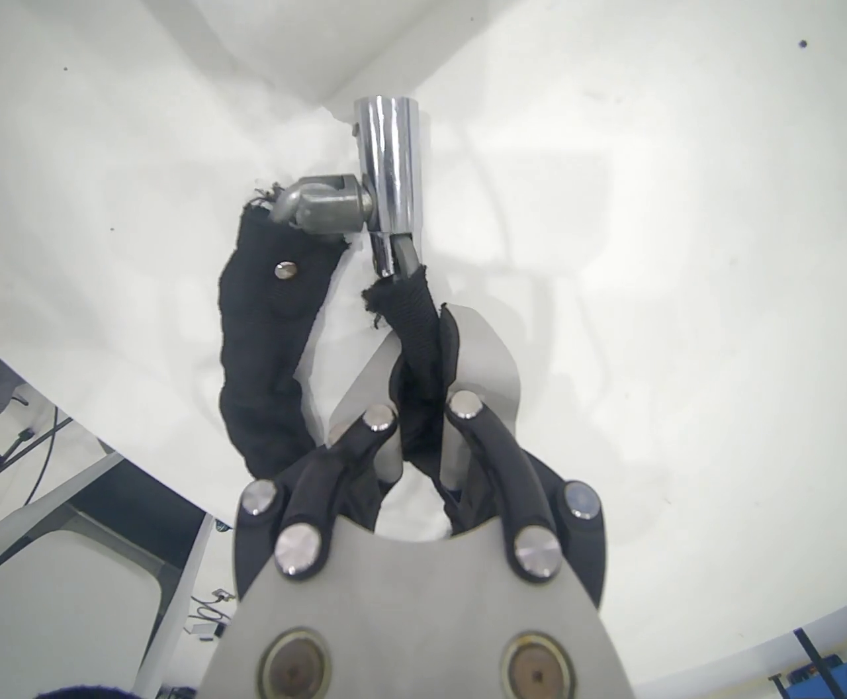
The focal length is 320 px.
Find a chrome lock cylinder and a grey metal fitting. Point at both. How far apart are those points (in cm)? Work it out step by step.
Chrome lock cylinder: pixel (390, 165), depth ≈ 8.6 cm
Grey metal fitting: pixel (327, 202), depth ≈ 8.8 cm
Gap across the image ≈ 2.0 cm
Depth gap = 8.8 - 8.6 = 0.2 cm
Distance = √(gap across the image² + depth gap²) = √(2.0² + 0.2²) = 2.0 cm
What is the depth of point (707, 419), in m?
0.147
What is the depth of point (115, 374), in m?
0.149
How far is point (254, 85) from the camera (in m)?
0.095
